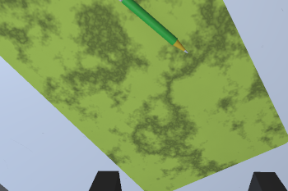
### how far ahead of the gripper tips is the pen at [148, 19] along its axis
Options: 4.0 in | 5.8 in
5.8 in

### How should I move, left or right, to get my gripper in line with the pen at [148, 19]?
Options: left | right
left

